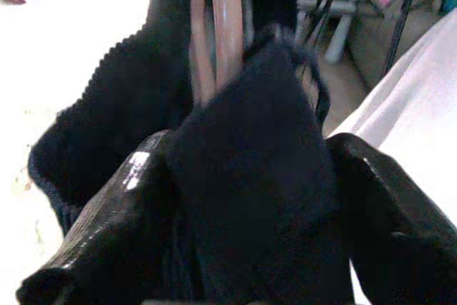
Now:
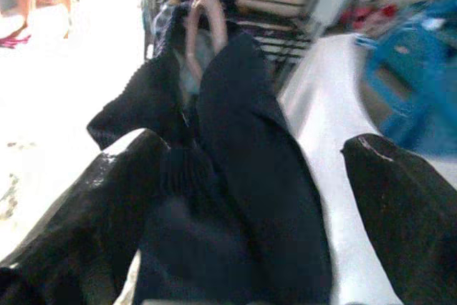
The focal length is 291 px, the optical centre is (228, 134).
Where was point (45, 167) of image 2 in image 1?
hidden
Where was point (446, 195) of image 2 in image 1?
on the gripper
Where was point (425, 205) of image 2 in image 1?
on the gripper
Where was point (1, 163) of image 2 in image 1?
[8, 133]
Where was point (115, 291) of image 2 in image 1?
on the gripper
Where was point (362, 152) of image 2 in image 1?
on the gripper
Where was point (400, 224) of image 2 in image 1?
on the gripper
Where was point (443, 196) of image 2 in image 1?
on the gripper
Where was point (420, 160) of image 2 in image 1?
on the gripper
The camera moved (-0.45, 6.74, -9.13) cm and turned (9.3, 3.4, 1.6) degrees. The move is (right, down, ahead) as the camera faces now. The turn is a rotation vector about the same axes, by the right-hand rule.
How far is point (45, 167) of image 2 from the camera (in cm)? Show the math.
Match in image 1: hidden, so can't triangulate
Depth by eye: about 98.2 cm
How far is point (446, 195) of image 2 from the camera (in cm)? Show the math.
Match in image 1: it moves with the camera, so can't triangulate
Depth by eye: about 6.3 cm
